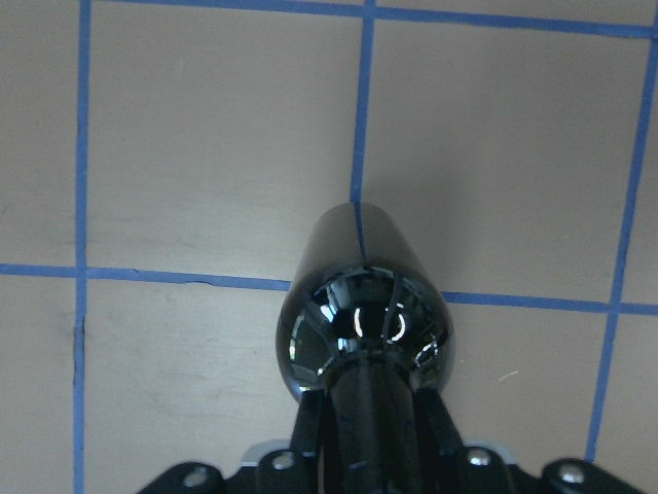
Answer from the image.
The spot at 510,108 sits 407 millimetres from the camera.
The Euclidean distance from the spot at 227,319 to the spot at 206,471 measures 334 millimetres.
A string stretched from the spot at 273,25 to the spot at 14,104 would measure 236 millimetres.
